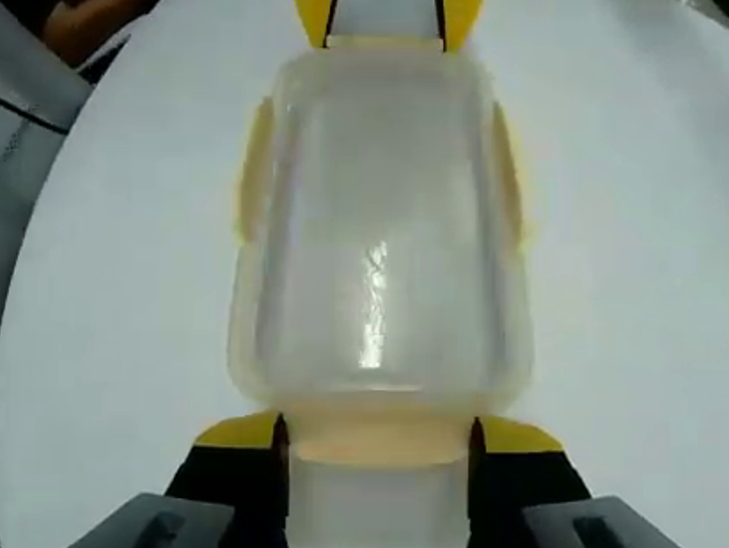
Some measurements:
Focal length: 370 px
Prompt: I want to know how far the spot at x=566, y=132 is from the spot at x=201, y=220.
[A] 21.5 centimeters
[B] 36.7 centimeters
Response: A

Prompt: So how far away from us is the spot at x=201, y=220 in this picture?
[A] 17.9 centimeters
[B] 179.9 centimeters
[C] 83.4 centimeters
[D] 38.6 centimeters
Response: A

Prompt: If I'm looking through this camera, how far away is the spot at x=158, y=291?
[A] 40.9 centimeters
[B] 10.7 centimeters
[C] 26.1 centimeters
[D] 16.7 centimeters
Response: D

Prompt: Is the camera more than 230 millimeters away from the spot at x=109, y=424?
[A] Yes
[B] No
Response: B

